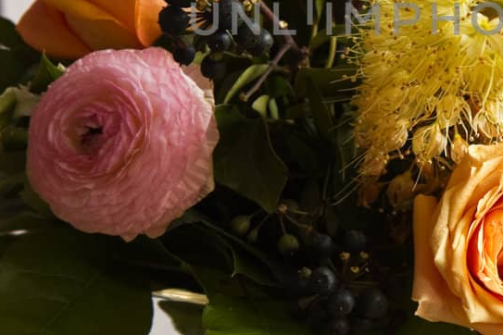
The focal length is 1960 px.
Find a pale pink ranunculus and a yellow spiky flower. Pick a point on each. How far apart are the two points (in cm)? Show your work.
Pale pink ranunculus: at (122, 143), depth ≈ 72.6 cm
Yellow spiky flower: at (463, 38), depth ≈ 70.8 cm
Difference across the image ≈ 13.2 cm
Depth difference = 72.6 - 70.8 = 1.8 cm
Straight-line distance = sqrt(difference across the image^2 + depth difference^2) = sqrt(13.2^2 + 1.8^2) = 13.3 cm
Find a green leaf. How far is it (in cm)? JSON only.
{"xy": [58, 310], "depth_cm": 76.9}
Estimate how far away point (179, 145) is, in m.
0.731
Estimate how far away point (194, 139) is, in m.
0.734
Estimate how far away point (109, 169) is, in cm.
72.7
